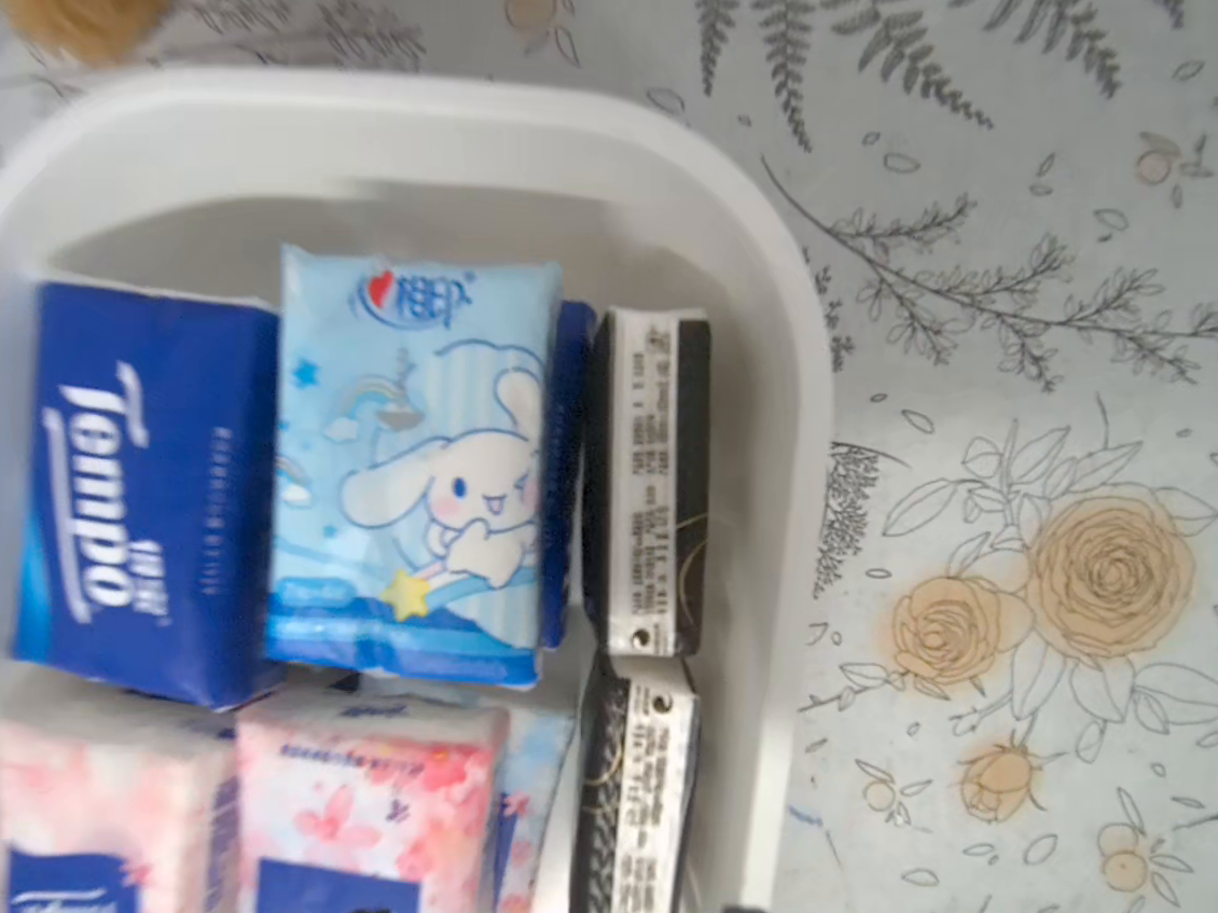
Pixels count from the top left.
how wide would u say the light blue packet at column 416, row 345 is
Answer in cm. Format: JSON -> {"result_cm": 4.8}
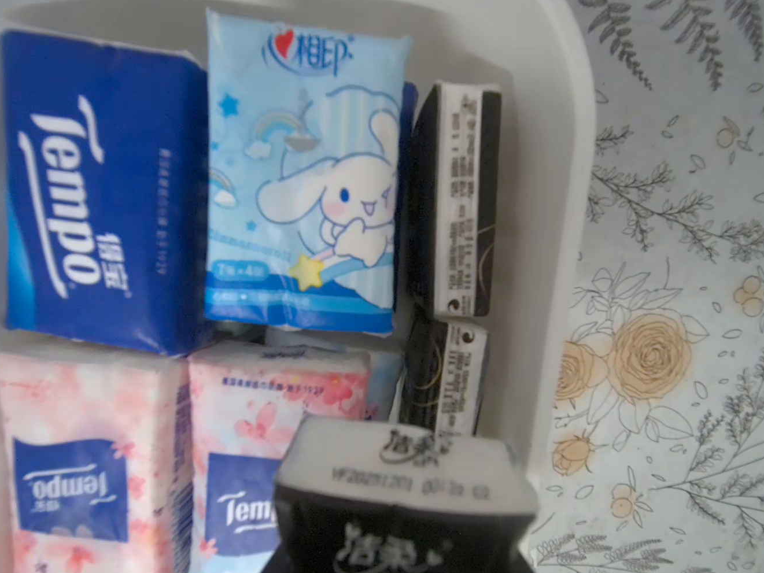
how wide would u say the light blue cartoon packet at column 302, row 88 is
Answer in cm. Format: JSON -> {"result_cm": 4.7}
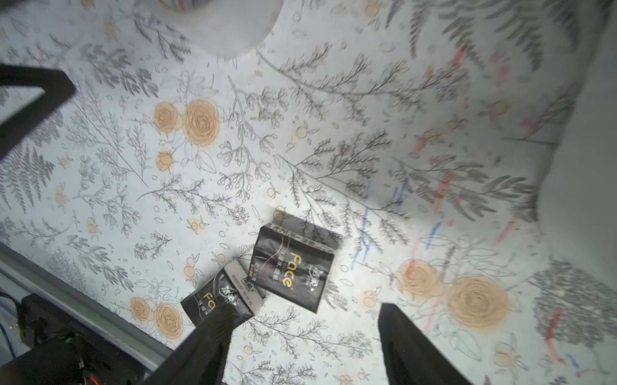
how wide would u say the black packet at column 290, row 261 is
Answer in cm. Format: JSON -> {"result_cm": 6.1}
